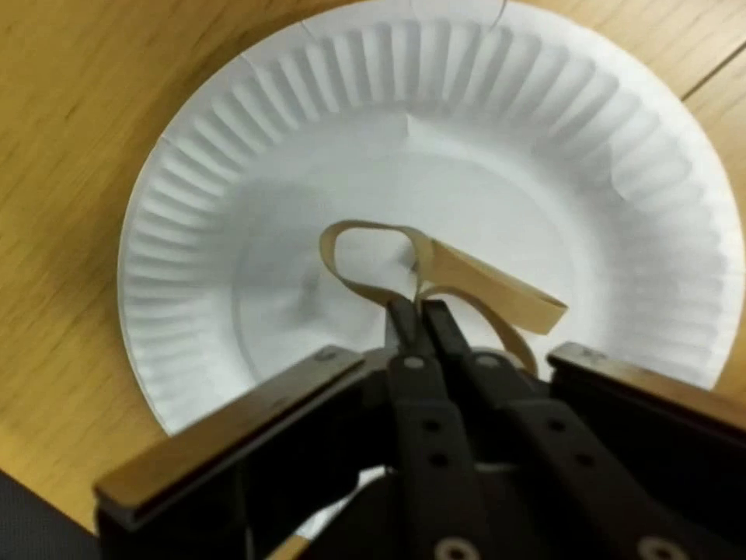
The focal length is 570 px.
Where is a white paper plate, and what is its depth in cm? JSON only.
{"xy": [176, 311], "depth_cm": 23.1}
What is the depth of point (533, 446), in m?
0.089
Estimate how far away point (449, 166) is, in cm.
20.3
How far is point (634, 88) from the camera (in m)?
0.180
